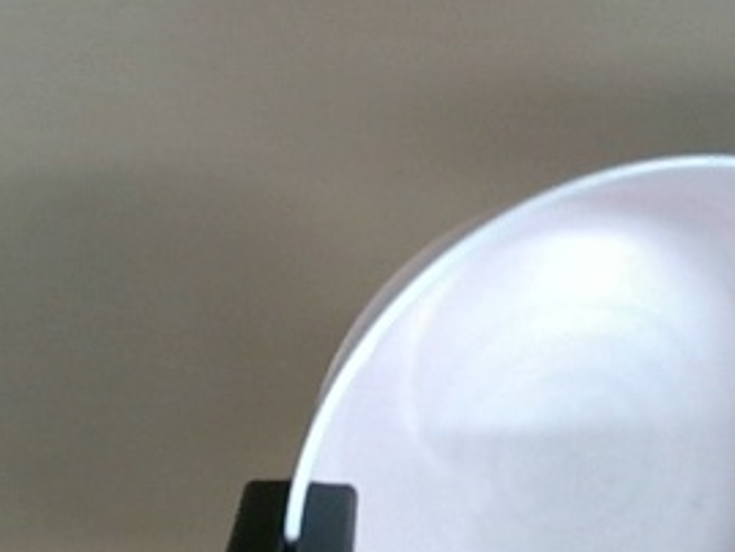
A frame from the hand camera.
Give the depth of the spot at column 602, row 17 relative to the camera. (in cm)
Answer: 33.2
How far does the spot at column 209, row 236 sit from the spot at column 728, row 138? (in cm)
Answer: 17.1
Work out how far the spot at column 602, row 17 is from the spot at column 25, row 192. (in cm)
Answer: 19.1
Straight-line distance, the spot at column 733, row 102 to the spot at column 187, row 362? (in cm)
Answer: 19.6
